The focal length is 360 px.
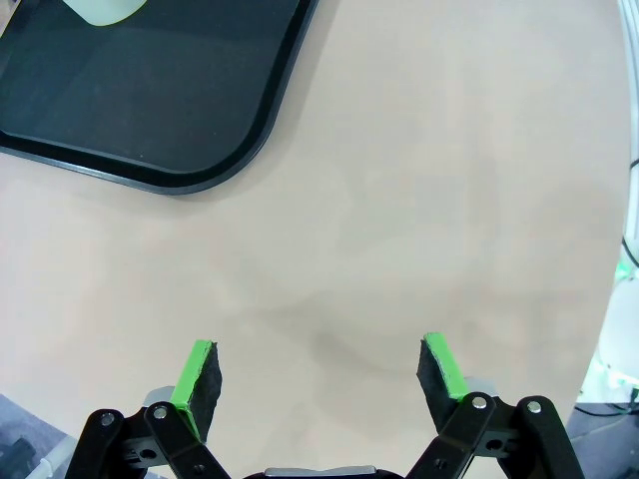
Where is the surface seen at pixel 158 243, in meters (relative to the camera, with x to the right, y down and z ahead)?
(-0.098, -0.001, 0.207)

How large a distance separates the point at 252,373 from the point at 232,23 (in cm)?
22.8

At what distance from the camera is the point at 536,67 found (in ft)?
0.740

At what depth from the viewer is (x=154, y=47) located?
0.660 ft

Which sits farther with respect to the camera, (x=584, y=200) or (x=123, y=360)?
(x=584, y=200)

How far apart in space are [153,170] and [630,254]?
16.43 inches

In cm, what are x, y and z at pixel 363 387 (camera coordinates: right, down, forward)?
(2.9, 9.1, 21.7)

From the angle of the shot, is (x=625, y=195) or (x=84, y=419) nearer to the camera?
(x=84, y=419)

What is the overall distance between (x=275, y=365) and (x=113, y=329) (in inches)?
4.28

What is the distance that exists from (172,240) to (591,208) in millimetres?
309

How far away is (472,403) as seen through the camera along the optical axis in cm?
9.0

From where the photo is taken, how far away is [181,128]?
204 mm

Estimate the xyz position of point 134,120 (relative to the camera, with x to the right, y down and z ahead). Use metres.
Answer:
(-0.118, -0.080, 0.201)

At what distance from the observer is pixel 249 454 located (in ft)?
0.697

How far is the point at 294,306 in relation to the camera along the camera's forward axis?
0.213m

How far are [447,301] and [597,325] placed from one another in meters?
0.153

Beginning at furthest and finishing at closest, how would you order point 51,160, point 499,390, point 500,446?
point 499,390
point 51,160
point 500,446

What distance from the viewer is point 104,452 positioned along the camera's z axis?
7.0 cm

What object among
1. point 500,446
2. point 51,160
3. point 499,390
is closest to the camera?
point 500,446

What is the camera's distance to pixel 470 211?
0.726ft

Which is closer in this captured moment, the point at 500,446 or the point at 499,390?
the point at 500,446

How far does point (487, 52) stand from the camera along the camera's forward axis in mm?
222

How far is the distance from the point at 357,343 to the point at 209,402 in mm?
120
